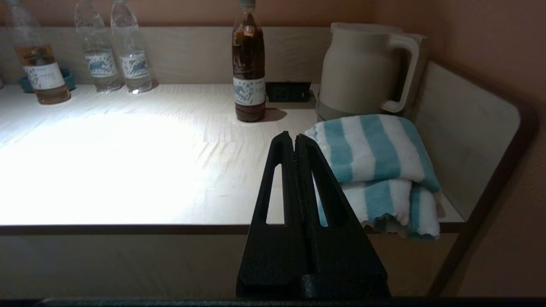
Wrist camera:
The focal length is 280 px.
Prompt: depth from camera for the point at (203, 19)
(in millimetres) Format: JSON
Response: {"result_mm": 701}

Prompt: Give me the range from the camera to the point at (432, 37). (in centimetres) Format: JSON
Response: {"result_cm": 43.6}

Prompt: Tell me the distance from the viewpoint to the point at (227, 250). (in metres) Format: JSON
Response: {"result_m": 0.368}

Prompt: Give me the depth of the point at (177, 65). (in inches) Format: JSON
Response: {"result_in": 29.1}

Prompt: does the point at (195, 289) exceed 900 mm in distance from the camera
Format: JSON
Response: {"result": false}

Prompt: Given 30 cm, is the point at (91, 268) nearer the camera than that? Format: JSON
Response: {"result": false}

